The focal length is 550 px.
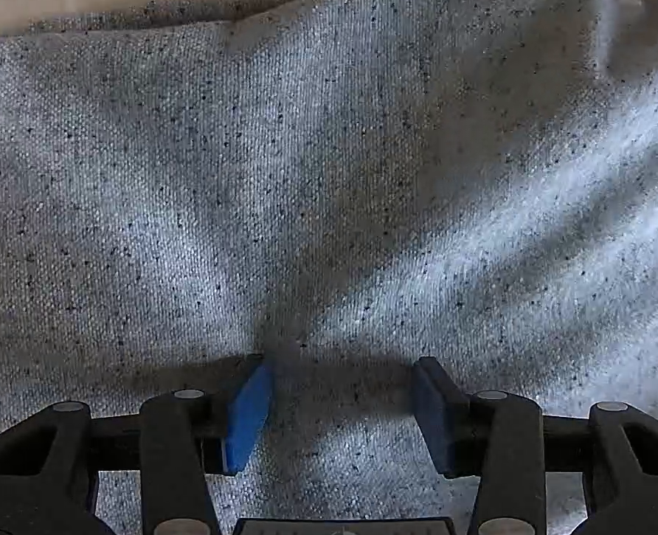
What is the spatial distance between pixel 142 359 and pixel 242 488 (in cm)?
4.2

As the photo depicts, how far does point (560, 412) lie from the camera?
0.150 metres

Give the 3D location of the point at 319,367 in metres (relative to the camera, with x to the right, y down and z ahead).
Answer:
(-0.002, 0.025, 0.139)

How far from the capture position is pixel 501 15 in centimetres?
16.1

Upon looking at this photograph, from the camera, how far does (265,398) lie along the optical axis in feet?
0.414

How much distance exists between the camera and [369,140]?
145mm

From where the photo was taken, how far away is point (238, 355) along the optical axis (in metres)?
0.136

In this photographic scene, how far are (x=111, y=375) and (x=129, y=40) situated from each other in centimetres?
9.1

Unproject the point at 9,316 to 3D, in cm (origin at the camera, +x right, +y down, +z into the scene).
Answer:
(-8.2, 1.3, 12.4)

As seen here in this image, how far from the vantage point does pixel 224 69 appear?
140 millimetres

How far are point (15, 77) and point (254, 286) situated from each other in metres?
0.089

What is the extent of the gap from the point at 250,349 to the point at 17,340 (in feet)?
0.200

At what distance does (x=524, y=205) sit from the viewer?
14.9cm

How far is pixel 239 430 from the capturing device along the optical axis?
10.4 cm

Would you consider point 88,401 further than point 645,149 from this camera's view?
No

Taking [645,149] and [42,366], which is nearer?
[42,366]

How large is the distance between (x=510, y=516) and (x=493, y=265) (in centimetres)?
9.3

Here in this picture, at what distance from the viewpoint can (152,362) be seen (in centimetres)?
13.1

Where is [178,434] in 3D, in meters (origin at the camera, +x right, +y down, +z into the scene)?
(-0.025, 0.028, 0.086)

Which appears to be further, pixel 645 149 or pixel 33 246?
pixel 645 149

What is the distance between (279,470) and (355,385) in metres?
0.030
